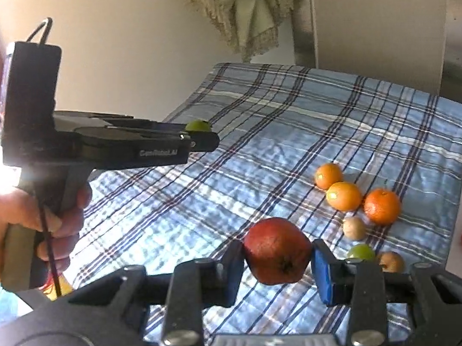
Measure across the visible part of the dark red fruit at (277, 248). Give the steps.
Actual span ~ 3.1 cm
Edge pixels: (270, 217), (286, 283)
Span in the image = sqrt((286 - 270)**2 + (283 - 217)**2) = 68 px
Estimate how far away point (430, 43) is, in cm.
51.0
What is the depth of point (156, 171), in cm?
42.8
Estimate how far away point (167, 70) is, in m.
0.619
